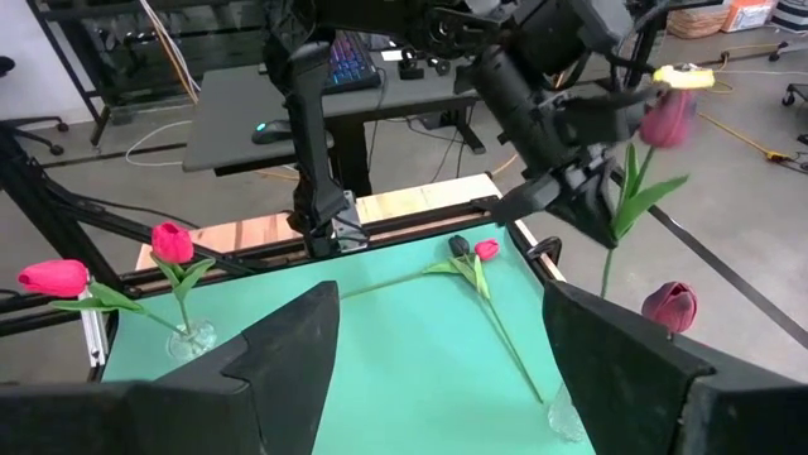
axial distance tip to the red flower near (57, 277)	220mm
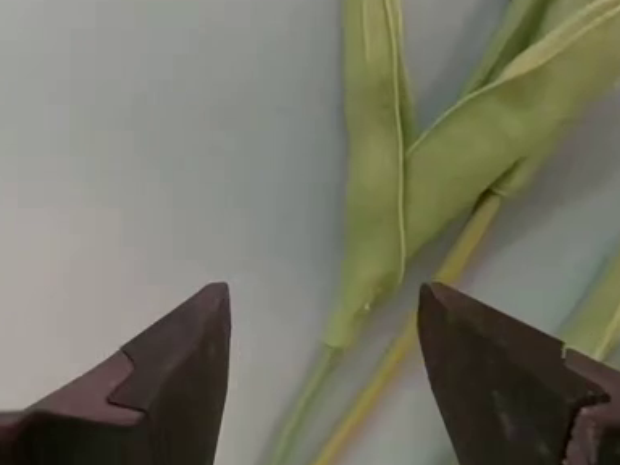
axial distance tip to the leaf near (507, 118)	19mm
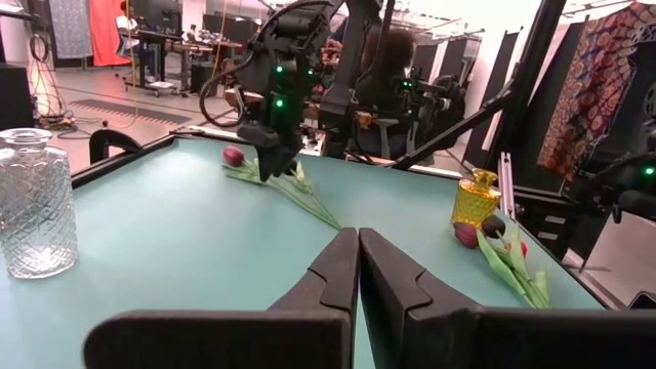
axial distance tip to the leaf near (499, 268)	286mm
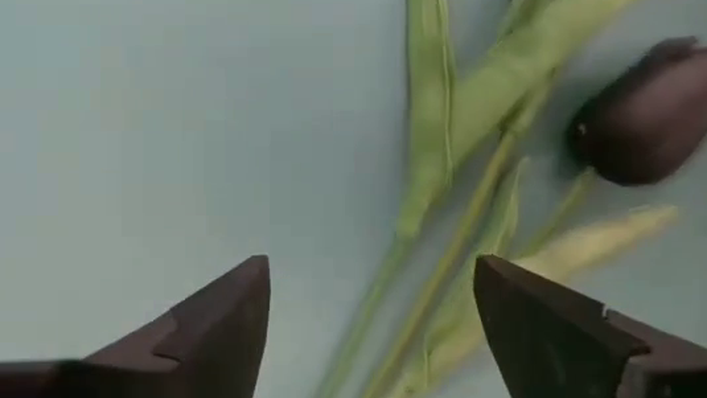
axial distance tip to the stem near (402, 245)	49mm
